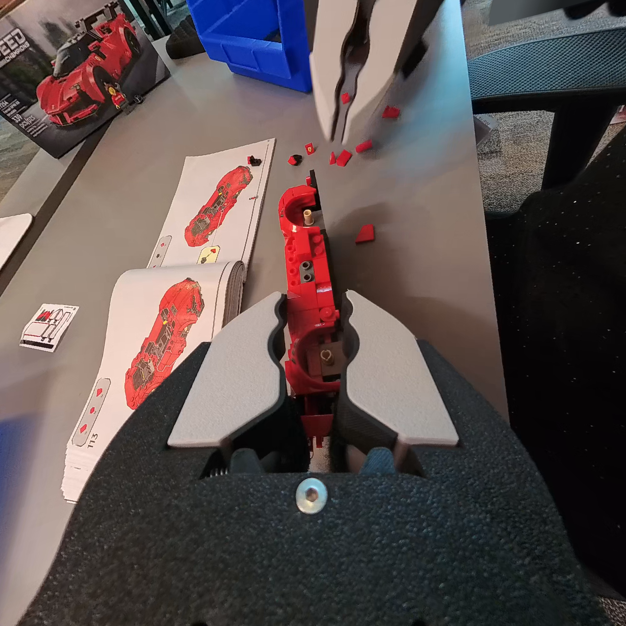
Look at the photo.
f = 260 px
distance from camera to the spot at pixel (423, 194) (cm) = 22.0
distance from camera to the spot at pixel (501, 214) (cm) = 29.8
distance from camera to the spot at pixel (330, 273) (cm) = 16.2
